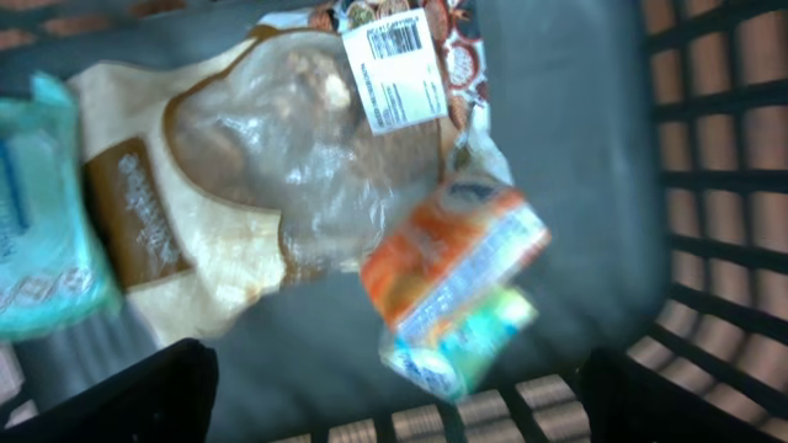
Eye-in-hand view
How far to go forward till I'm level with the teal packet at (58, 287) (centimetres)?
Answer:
7.8 centimetres
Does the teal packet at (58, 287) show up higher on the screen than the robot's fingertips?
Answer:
Yes
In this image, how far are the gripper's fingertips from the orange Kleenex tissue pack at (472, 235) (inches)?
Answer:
2.6 inches
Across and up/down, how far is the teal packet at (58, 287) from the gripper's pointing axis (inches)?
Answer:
Left 6.0 inches; down 1.3 inches
